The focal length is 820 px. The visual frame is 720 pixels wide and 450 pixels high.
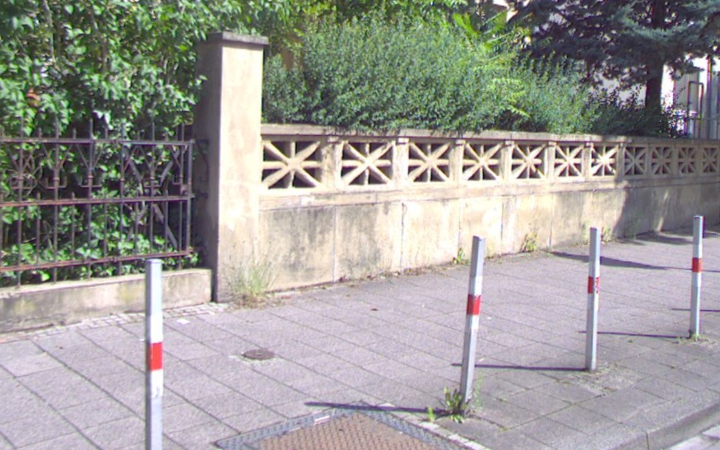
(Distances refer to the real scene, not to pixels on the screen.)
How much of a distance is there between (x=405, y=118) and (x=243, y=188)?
209cm

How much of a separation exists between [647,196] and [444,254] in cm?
471

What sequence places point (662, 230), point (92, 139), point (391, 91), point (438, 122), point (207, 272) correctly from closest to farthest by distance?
point (92, 139) → point (207, 272) → point (391, 91) → point (438, 122) → point (662, 230)

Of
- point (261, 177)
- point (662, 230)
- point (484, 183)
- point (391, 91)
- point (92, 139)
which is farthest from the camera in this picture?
point (662, 230)

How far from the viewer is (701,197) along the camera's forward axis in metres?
13.3

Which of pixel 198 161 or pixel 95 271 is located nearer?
pixel 95 271

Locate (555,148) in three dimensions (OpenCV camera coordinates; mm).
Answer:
(2381, -905, 9987)

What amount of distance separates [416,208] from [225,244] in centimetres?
238

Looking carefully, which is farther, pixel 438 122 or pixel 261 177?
pixel 438 122

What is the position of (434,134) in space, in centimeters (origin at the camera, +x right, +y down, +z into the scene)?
(75, -89, 831)

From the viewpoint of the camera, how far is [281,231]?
691 centimetres

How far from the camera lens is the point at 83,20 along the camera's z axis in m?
5.91

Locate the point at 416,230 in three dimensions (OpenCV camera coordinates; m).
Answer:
(0.56, 0.05, 8.18)

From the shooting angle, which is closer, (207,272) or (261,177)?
(207,272)

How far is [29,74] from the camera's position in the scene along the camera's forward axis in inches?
244

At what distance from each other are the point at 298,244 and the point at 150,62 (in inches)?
75.9

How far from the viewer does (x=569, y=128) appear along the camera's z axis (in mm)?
10188

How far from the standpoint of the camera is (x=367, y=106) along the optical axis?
7535mm

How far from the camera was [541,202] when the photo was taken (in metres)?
9.81

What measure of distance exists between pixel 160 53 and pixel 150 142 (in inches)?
26.8

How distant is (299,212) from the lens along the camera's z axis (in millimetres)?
7032

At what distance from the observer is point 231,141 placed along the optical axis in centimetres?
641

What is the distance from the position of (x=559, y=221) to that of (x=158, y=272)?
5.68m
